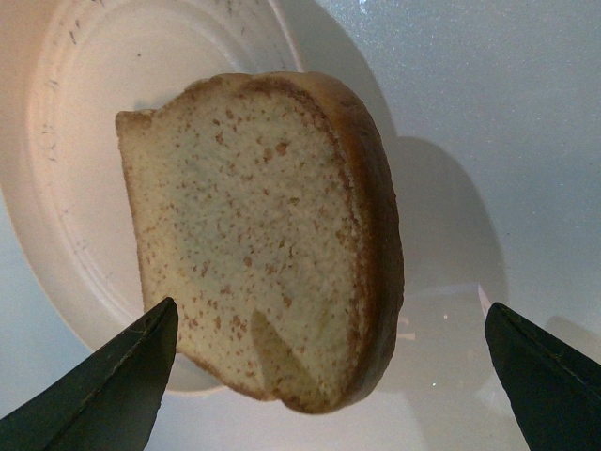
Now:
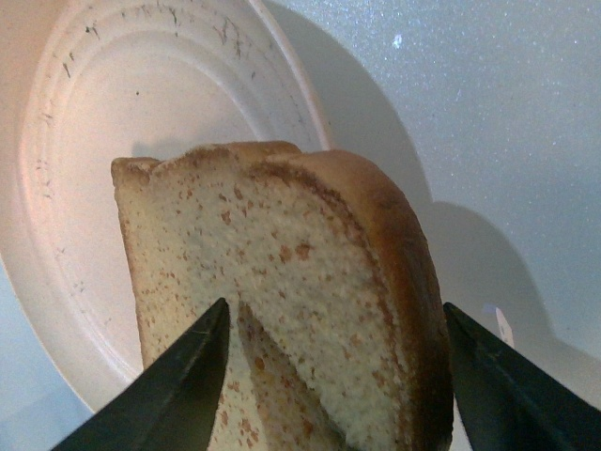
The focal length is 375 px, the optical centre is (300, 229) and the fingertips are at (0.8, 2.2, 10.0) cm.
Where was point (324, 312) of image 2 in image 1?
[298, 196]
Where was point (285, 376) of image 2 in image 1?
[269, 263]
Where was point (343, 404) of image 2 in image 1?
[314, 271]
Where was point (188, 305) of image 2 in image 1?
[185, 229]
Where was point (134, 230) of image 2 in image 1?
[137, 174]
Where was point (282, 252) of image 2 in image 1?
[265, 154]
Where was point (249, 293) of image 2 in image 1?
[238, 200]
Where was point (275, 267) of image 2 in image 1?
[260, 169]
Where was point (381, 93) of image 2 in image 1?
[353, 44]
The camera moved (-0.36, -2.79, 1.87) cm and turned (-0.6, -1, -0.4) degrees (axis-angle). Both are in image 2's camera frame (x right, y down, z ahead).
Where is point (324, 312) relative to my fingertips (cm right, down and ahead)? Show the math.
In image 1: (298, 196)
Lens distortion: small
Corrected for the turn = (298, 196) rotated by (0.6, 1, 0.4) degrees = (305, 192)
Disparity in y = 192 - 312 = -120 px
Pixels from centre = 192 - 229 = -37 px
Depth = (focal length · move down - pixels from centre · move ahead) / disparity = (375 · (-2.79) - (-37) · 1.87) / (-120) = (-1046.25 - (-69.19)) / (-120) = -977.06 / (-120) = 8.1 cm
Right of the camera = (x - centre x) · depth / focal length = (324 - 300) · 8.1 / 375 = 0.5 cm
Down from the camera = (y - centre y) · depth / focal length = (312 - 229) · 8.1 / 375 = 1.8 cm
Offset = (right, down, depth) - fingertips = (0.5, 1.8, 8.1) - (0.8, 2.2, 10.0) = (-0.3, -0.4, -1.9) cm
Between the fingers? maybe
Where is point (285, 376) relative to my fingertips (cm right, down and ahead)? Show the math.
In image 1: (269, 263)
Lens distortion: small
Corrected for the turn = (269, 263) rotated by (0.6, 1, 0.4) degrees = (275, 259)
Disparity in y = 259 - 376 = -117 px
Pixels from centre = 259 - 229 = 30 px
Depth = (focal length · move down - pixels from centre · move ahead) / disparity = (375 · (-2.79) - 30 · 1.87) / (-117) = (-1046.25 - 56.1) / (-117) = -1102.35 / (-117) = 9.4 cm
Right of the camera = (x - centre x) · depth / focal length = (285 - 300) · 9.4 / 375 = -0.4 cm
Down from the camera = (y - centre y) · depth / focal length = (376 - 229) · 9.4 / 375 = 3.7 cm
Offset = (right, down, depth) - fingertips = (-0.4, 3.7, 9.4) - (0.8, 2.2, 10.0) = (-1.2, 1.5, -0.6) cm
Between the fingers? maybe
